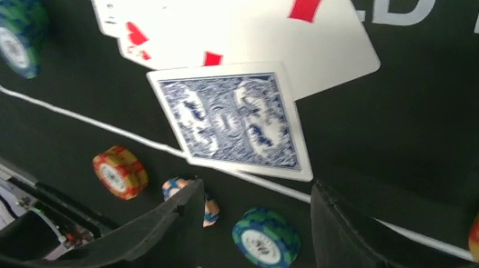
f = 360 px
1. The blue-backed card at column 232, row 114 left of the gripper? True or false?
True
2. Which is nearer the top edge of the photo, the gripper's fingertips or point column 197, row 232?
The gripper's fingertips
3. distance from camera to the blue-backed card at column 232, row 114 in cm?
18.0 cm
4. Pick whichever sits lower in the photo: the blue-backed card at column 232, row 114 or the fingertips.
The fingertips
